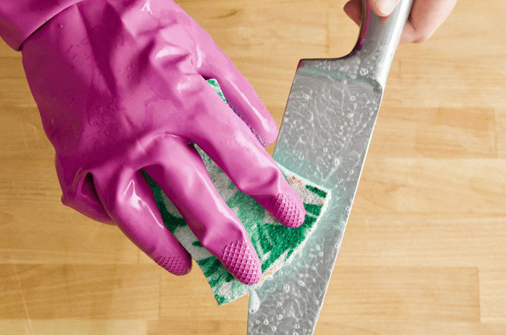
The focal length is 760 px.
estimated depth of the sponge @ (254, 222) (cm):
43.3
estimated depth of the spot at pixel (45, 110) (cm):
42.5
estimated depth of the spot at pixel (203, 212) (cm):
41.2
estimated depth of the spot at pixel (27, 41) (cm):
41.8
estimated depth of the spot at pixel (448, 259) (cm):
55.3
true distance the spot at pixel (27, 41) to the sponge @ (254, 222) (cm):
16.2
